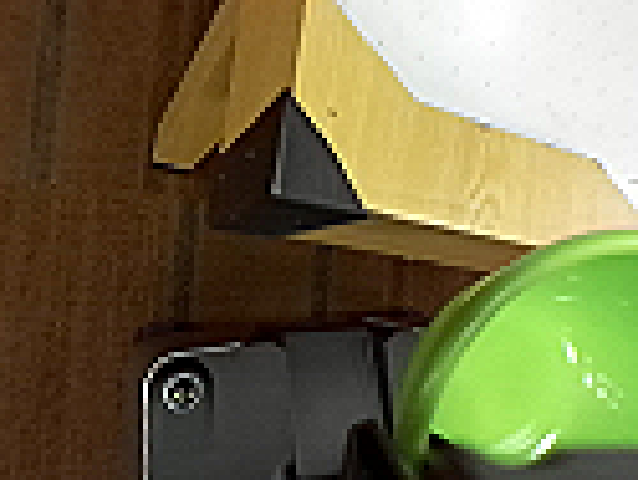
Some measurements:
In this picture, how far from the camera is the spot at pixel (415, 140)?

26.1 cm

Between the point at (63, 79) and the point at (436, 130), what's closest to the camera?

the point at (436, 130)

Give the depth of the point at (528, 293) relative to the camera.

16.0 cm

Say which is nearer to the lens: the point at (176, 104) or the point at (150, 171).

the point at (176, 104)

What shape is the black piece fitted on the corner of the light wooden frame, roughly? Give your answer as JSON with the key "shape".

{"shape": "triangular"}

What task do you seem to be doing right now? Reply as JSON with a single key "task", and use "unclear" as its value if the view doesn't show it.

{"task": "unclear"}

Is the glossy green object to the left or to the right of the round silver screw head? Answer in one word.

Right

